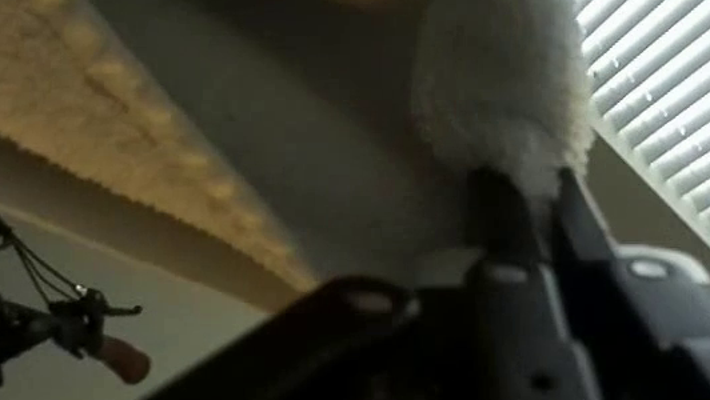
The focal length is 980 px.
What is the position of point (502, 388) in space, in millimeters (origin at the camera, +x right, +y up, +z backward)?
(14, -18, -99)

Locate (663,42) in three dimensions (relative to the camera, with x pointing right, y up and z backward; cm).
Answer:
(54.1, 27.8, -169.5)

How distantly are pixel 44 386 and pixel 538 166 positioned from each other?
184.4 cm

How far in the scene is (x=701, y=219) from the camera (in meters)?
1.935

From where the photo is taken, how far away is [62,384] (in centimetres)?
188.2

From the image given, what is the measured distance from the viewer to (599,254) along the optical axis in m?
0.136

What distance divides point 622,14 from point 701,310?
1676mm

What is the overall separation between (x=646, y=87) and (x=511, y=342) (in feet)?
5.820

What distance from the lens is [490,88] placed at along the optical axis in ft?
0.535

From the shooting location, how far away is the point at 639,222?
201.2 centimetres

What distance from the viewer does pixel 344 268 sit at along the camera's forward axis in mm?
160

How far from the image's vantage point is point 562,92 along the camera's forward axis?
164 millimetres

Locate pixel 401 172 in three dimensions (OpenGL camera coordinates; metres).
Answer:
(0.008, 0.005, -0.168)

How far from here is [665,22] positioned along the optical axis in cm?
166.9

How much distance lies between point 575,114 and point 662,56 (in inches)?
65.14

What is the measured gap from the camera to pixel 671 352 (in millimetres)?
108
